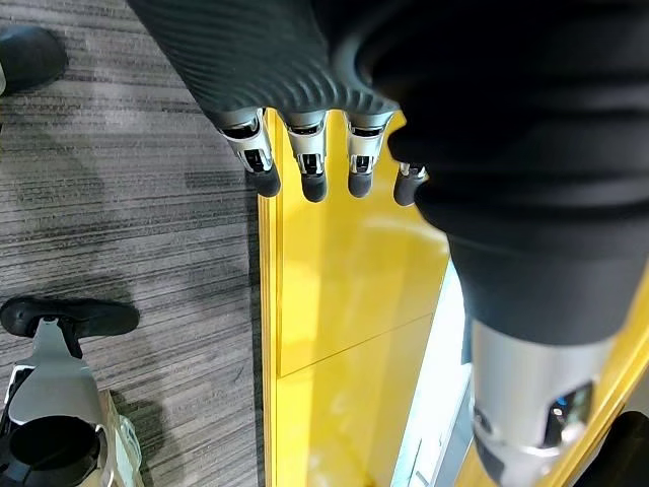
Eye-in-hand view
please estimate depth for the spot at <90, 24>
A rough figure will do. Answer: Approximately 17 inches.
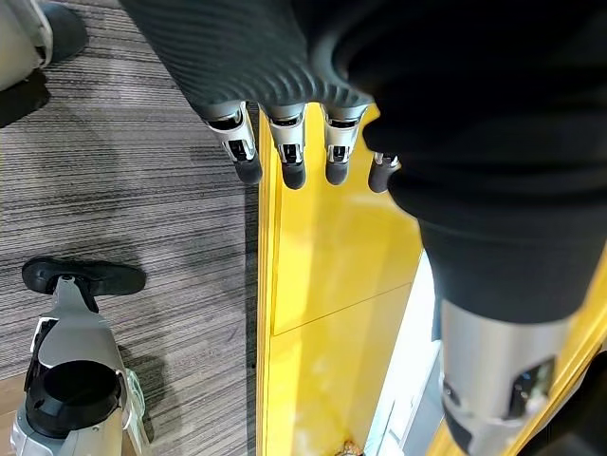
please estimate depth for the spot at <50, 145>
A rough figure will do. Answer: Approximately 18 inches.
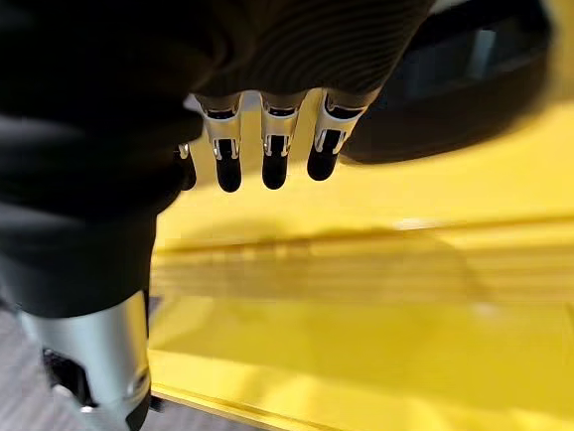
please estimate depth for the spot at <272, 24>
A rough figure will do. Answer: Approximately 3 inches.
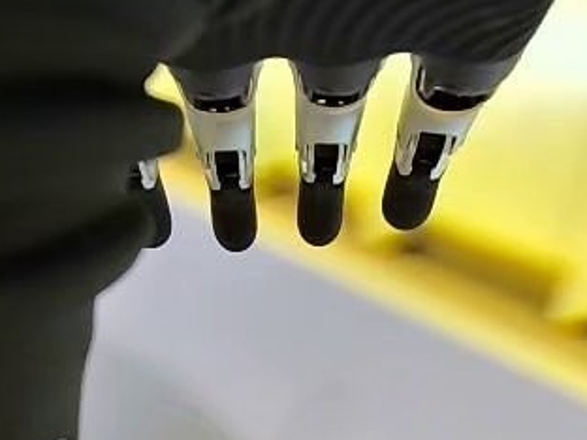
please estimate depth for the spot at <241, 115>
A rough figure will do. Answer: Approximately 6 inches.
